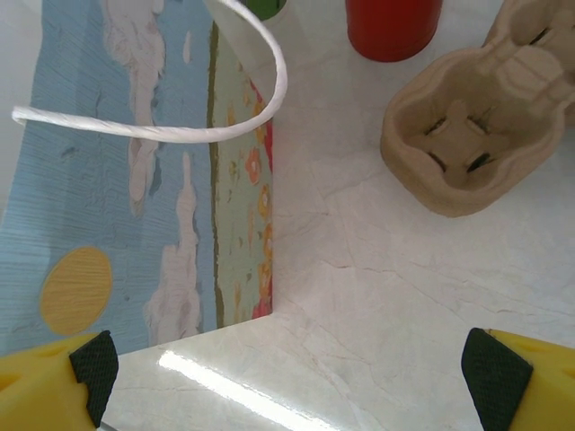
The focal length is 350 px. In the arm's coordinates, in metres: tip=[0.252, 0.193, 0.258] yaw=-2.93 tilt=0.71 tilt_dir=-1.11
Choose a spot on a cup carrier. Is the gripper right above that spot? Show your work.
Cup carrier: at (467, 144)
Spot straight below the gripper: (344, 312)
Error right in the image ≈ 0.109 m
Error up in the image ≈ 0.133 m
Image right, in the arm's axes = (cos(yaw), sin(yaw)) = (cos(-2.93), sin(-2.93)) = (-0.978, -0.210)
Image up, in the arm's axes = (-sin(yaw), cos(yaw)) = (0.210, -0.978)
Move = error right · image right + error up · image up = 0.109 · (-0.978, -0.210) + 0.133 · (0.210, -0.978) = (-0.079, -0.153) m
Goal = tip + move = (0.252, 0.193) + (-0.079, -0.153) = (0.173, 0.040) m
Length of the move = √((-0.079)² + (-0.153)²) = 0.172 m
Lined up (within 0.02 m)? 0.172 ≥ 0.02, so no
